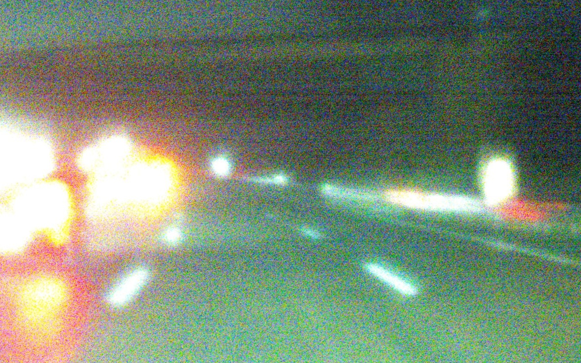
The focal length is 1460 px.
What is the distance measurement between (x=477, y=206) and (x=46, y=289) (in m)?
23.1

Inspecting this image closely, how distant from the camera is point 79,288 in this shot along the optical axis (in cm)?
2112

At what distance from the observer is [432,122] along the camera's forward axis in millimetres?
60749

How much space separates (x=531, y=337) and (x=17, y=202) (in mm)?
9375

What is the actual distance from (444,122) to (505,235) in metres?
18.7

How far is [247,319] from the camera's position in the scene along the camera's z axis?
51.1ft

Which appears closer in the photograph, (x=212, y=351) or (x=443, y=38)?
(x=212, y=351)

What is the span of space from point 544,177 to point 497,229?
200cm

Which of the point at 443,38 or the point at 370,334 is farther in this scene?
the point at 443,38

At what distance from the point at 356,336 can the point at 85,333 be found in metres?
2.56

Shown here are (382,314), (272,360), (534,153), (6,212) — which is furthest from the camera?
(534,153)

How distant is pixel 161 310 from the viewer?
16526mm

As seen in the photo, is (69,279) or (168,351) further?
(69,279)

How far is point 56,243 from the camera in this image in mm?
21113

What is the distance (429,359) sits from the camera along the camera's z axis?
39.9 feet

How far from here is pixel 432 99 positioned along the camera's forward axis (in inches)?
2375

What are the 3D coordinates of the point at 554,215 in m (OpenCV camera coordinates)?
(7.59, 0.98, 41.85)

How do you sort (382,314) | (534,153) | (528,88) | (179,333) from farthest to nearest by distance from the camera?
(528,88), (534,153), (382,314), (179,333)

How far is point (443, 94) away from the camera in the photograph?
6018 cm

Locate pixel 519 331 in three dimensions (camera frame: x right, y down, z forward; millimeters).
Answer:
(2249, 1467, 14263)

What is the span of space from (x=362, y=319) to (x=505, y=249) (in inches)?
1054

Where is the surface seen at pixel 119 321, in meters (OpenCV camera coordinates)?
(-1.80, 1.47, 15.34)

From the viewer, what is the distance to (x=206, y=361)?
1191 centimetres
